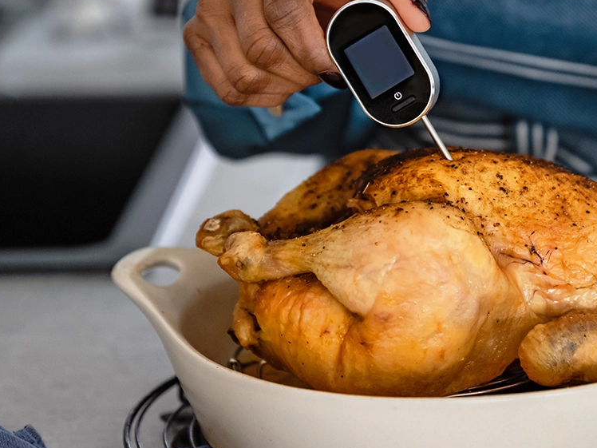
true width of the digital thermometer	44 millimeters
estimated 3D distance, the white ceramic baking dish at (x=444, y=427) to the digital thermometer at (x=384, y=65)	197 millimeters
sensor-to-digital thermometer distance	776 millimeters
